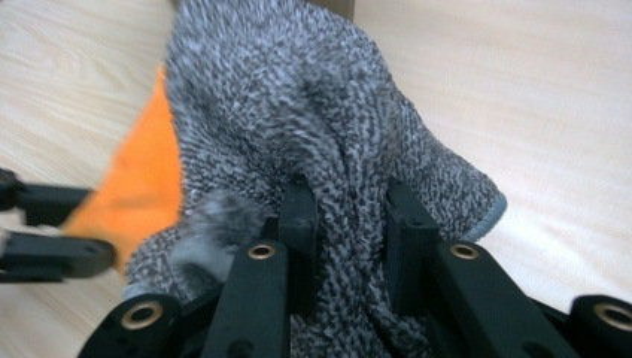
* **the grey knit hat at [313, 112] z-depth:** 8.9 centimeters
* **the surface at [628, 136] z-depth:** 22.3 centimeters
* **the surface at [231, 246] vs the surface at [410, 72] farther:** The surface at [410, 72]
* **depth of the surface at [438, 90]:** 26.2 centimeters
* **dist the surface at [78, 309] to the grey knit hat at [313, 112]:** 21.1 centimeters
* **camera depth of the surface at [512, 39]:** 28.3 centimeters
* **the surface at [550, 267] distance from lens:** 18.5 centimeters
